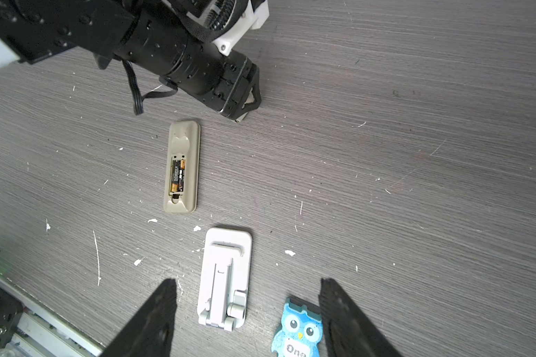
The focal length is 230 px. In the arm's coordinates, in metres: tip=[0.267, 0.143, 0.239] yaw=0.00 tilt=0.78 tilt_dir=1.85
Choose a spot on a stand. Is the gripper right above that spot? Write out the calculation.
Stand: pixel (225, 263)
Spot straight below the gripper: (293, 245)
Gap right in the picture ≈ -0.085 m
Gap up in the picture ≈ -0.018 m
Picture right, in the arm's axes = (cos(yaw), sin(yaw)) = (cos(0.00), sin(0.00)) = (1.000, 0.000)
Picture up, in the arm's axes = (-sin(yaw), cos(yaw)) = (0.000, 1.000)
Move = gap right * picture right + gap up * picture up = -0.085 * (1.000, 0.000) + (-0.018) * (0.000, 1.000) = (-0.085, -0.018) m
Goal = tip + move = (0.267, 0.143) + (-0.085, -0.018) = (0.182, 0.125) m
Length of the move = sqrt((-0.085)^2 + (-0.018)^2) = 0.087 m
Lined up (within 0.02 m)? 0.087 >= 0.02, so no
